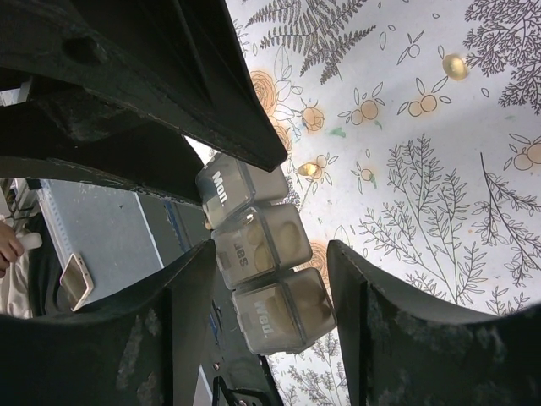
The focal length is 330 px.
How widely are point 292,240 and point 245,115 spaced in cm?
5.2

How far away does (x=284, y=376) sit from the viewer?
0.333m

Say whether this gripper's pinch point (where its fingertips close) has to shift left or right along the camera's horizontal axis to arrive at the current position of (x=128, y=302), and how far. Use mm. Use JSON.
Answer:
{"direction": "left", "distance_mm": 34}

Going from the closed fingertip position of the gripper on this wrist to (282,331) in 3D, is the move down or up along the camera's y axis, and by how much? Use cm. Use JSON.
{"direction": "down", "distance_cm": 2.6}

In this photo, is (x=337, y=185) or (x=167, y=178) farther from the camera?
(x=337, y=185)

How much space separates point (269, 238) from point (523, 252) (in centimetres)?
15.0

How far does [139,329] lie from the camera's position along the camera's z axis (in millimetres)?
67

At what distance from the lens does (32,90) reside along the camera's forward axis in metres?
0.127

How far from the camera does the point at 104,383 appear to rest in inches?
2.29

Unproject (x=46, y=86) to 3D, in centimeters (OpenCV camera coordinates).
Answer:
(-9.0, -4.7, 12.9)

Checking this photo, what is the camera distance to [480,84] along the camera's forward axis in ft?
0.573

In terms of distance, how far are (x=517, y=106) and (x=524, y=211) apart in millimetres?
55

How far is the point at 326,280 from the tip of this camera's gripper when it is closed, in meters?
0.137

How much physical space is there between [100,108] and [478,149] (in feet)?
0.635

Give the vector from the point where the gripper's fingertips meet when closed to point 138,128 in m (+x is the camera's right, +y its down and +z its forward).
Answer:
(-0.061, -0.056, 0.004)

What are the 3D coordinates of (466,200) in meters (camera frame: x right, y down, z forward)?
(0.112, -0.004, 0.192)

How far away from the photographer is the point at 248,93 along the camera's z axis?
133mm

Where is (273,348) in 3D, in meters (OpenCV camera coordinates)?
(0.000, 0.054, 0.126)

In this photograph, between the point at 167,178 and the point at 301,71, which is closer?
the point at 167,178

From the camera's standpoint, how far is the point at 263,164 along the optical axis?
132 millimetres

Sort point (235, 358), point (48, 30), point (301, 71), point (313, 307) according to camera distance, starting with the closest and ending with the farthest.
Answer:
1. point (48, 30)
2. point (313, 307)
3. point (301, 71)
4. point (235, 358)

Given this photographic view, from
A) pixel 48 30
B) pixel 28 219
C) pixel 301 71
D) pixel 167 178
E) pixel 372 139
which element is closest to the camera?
pixel 48 30

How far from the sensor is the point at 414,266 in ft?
0.724

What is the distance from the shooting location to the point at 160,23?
4.37 inches

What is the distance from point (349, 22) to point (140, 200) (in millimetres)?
332

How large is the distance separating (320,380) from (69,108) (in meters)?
0.289
